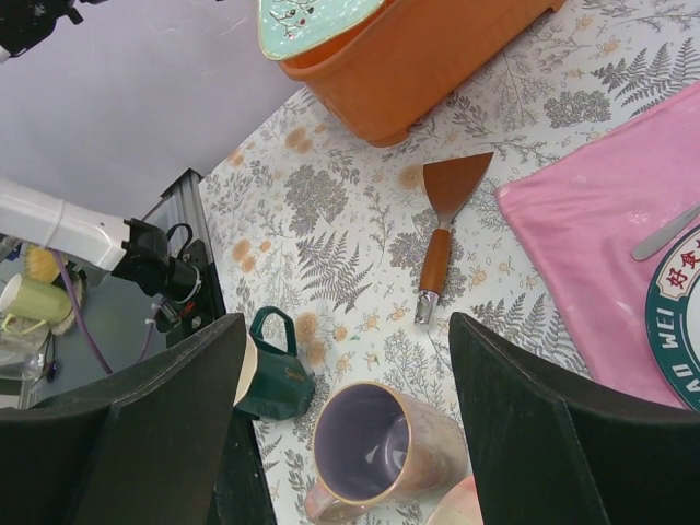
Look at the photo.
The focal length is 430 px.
Operator: Which horizontal direction does the lilac mug take toward the plate at (674, 290) in this image, right or left?
Robot: right
Operator: To put the plate at (674, 290) at the lilac mug, which way in the frame must it move? Answer with up or down.
Robot: down
